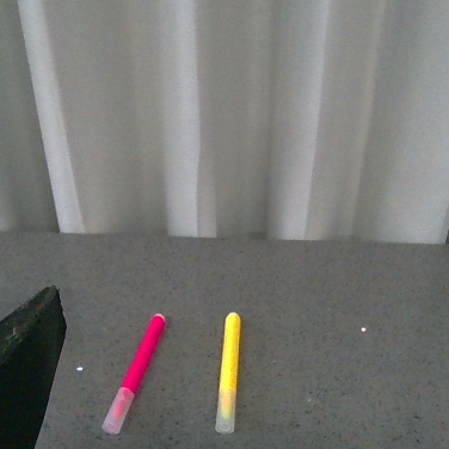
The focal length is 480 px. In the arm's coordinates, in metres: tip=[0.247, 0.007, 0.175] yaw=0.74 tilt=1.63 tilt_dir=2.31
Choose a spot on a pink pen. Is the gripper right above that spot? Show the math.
Pink pen: pixel (117, 414)
Spot straight below the gripper: below the picture
Gap right in the picture ~ -0.097 m
Gap up in the picture ~ 0.194 m
Picture right, in the arm's axes = (cos(yaw), sin(yaw)) = (cos(0.74), sin(0.74)) = (0.738, 0.674)
Picture up, in the arm's axes = (-sin(yaw), cos(yaw)) = (-0.674, 0.738)
Move = gap right * picture right + gap up * picture up = -0.097 * (0.738, 0.674) + 0.194 * (-0.674, 0.738) = (-0.202, 0.078) m
Target = tip + move = (0.247, 0.007) + (-0.202, 0.078) = (0.045, 0.085) m
Length of the move = sqrt((-0.202)**2 + 0.078**2) = 0.217 m
Lined up (within 0.02 m)? 0.217 >= 0.02, so no
